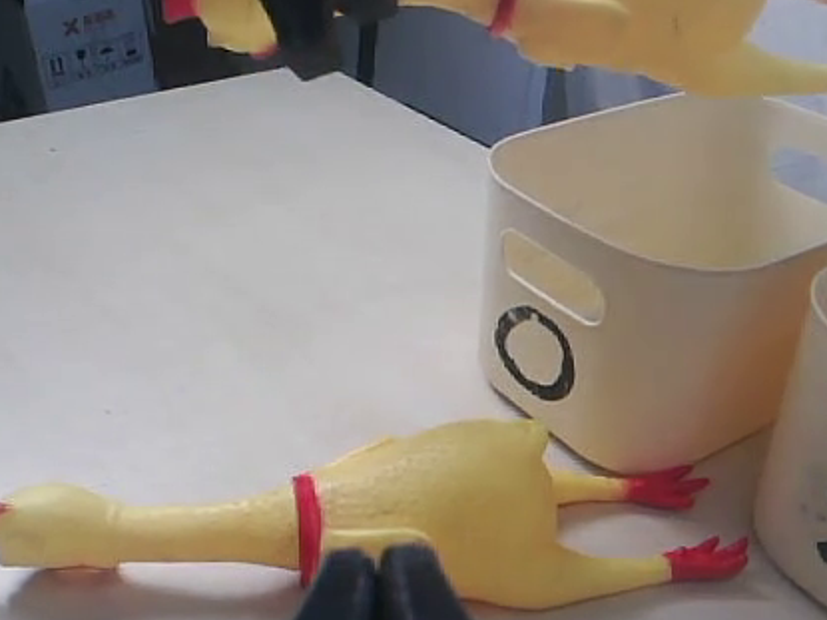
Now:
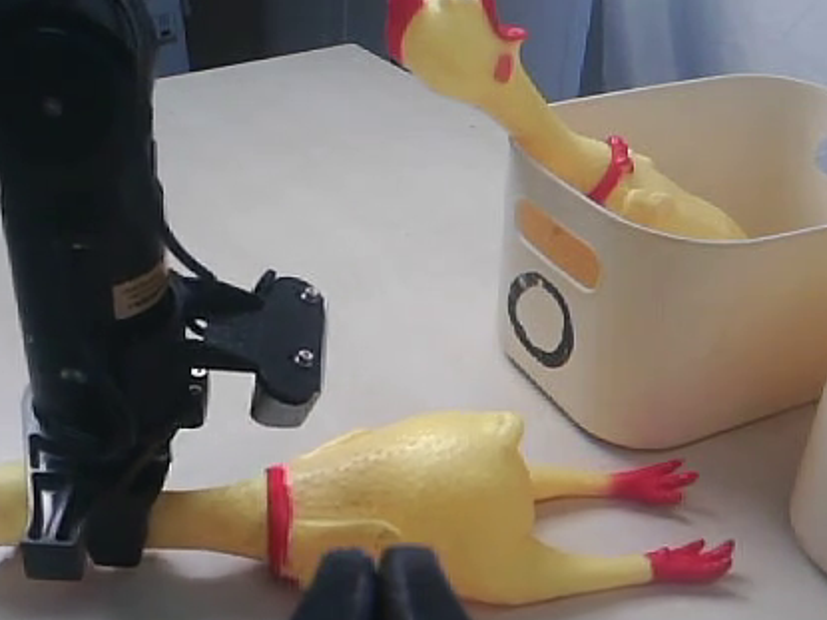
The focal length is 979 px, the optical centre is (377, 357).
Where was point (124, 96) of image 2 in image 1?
moved
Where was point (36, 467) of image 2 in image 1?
moved
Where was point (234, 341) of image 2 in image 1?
moved
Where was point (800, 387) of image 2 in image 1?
[762, 395]
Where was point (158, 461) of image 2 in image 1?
moved
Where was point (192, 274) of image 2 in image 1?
moved
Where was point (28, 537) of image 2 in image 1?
moved
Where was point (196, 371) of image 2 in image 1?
moved
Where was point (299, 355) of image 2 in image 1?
moved
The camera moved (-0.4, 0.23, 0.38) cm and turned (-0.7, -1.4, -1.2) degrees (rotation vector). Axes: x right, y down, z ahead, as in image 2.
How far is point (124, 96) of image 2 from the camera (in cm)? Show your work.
In image 1: it moved, so can't triangulate
Depth ≈ 31.8 cm
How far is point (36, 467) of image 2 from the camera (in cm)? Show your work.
In image 1: it moved, so can't triangulate
Depth ≈ 41.2 cm
